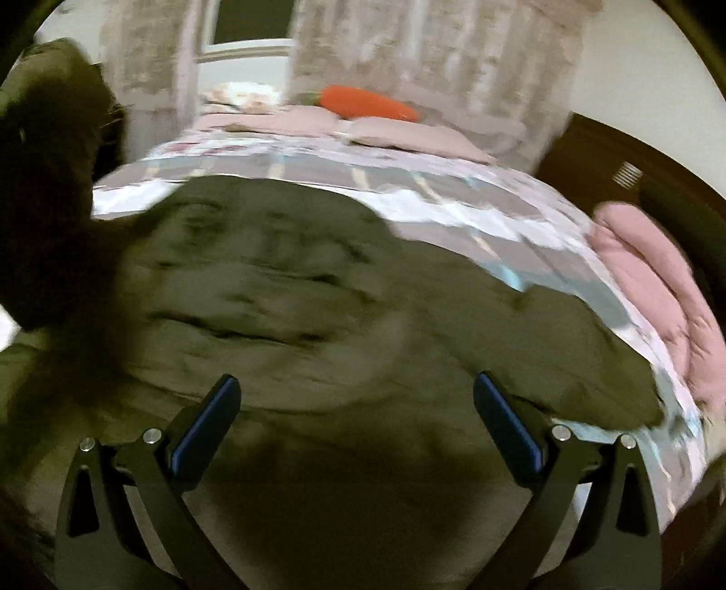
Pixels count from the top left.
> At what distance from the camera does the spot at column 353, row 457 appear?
174 mm, roughly.
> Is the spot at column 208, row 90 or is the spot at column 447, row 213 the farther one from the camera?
The spot at column 208, row 90 lies farther out.
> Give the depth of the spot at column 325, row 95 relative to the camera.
Its depth is about 1109 mm.
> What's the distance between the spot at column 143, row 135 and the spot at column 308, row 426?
Somewhere around 1712 mm.
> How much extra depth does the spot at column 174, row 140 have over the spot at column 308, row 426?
It's 656 mm deeper.
